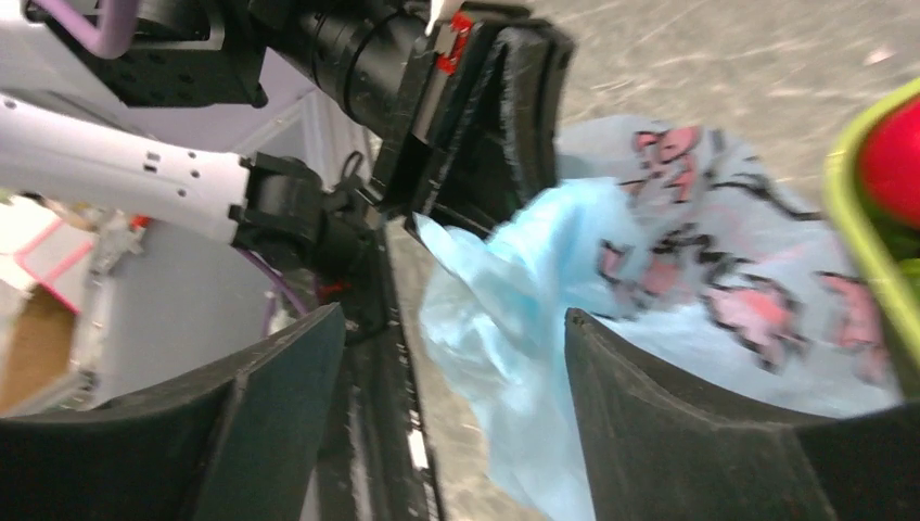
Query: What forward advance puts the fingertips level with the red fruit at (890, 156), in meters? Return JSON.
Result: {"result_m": 0.116}
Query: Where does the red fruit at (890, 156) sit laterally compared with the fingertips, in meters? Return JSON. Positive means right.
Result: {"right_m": 0.225}
